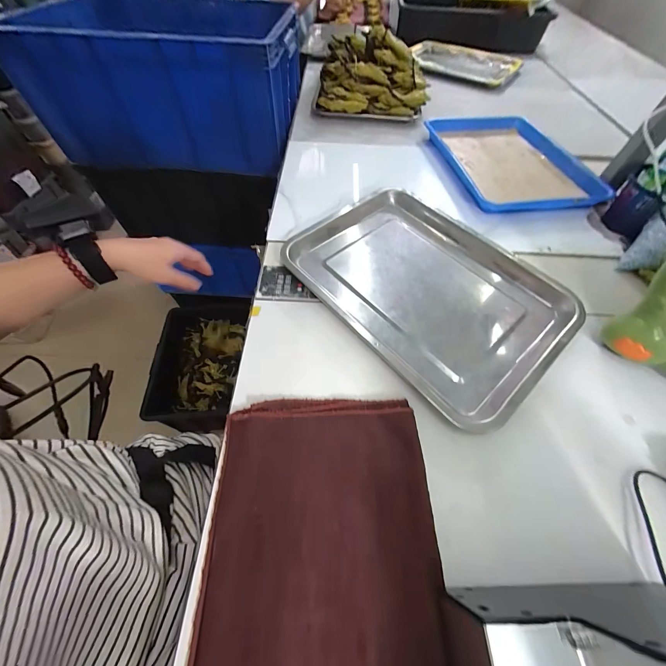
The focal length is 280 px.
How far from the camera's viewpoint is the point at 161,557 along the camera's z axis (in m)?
0.276

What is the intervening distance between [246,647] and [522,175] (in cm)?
79.0

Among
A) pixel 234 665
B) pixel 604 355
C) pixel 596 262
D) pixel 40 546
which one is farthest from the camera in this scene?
pixel 596 262

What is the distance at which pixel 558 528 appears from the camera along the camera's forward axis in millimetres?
242

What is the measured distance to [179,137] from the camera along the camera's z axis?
60.7cm

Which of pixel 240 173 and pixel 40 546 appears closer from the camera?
pixel 40 546

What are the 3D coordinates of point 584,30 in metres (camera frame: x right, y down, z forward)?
(0.925, -1.112, 1.042)

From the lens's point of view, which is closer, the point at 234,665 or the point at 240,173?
the point at 234,665

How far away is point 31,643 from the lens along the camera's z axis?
0.179 metres

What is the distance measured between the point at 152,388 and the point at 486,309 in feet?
3.211

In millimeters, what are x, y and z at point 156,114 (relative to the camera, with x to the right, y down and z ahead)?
(-356, -442, 572)

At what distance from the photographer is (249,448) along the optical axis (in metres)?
0.277

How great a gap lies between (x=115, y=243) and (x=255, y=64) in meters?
0.397

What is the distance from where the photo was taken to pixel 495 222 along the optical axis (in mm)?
472

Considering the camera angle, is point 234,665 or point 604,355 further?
point 604,355

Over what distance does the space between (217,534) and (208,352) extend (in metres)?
0.783

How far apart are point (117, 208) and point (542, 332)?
94.5 cm

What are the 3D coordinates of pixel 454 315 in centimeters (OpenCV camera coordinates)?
(16.1, -2.4, 37.5)

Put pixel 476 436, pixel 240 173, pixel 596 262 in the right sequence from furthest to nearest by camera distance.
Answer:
pixel 240 173 > pixel 596 262 > pixel 476 436

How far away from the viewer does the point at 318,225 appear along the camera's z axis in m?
0.430

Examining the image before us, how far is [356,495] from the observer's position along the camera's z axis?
10.30 inches

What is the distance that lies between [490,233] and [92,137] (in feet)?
2.666

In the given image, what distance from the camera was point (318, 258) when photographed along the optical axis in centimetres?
42.5
